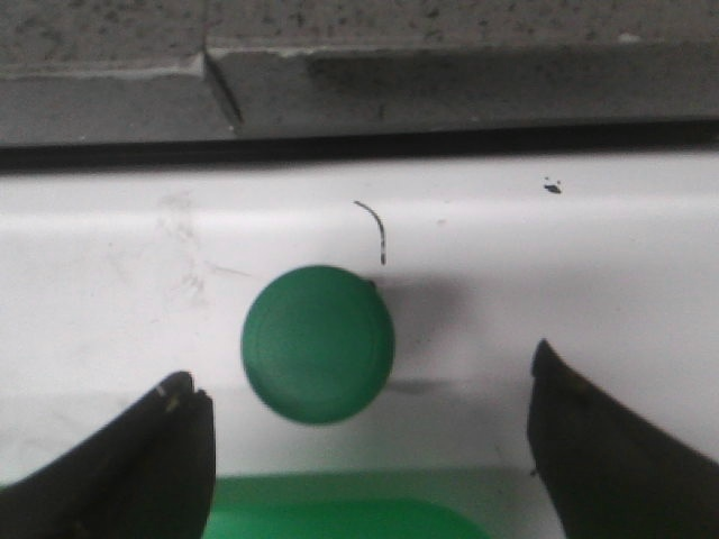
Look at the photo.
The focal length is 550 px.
Camera-to-pixel <205, 91> range in cm? Number only.
13.7
Give me the depth of pixel <397, 456>. Use cm. Number only.
19.5
farther from camera: pixel <137, 65> or pixel <381, 208>?
pixel <381, 208>
does pixel <115, 438> sit further than 6 cm away from the lens
Answer yes or no.
yes
What's the depth to pixel <438, 435> in cm? Number only.
19.8
